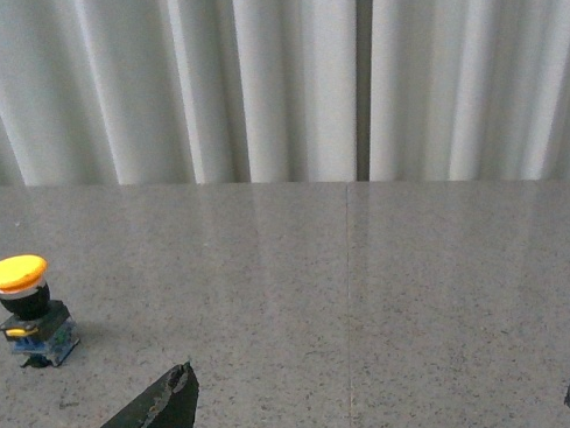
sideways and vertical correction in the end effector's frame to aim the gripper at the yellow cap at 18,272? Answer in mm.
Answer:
216 mm left / 83 mm down.
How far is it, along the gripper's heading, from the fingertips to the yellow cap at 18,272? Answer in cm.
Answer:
Roughly 18.6 cm.
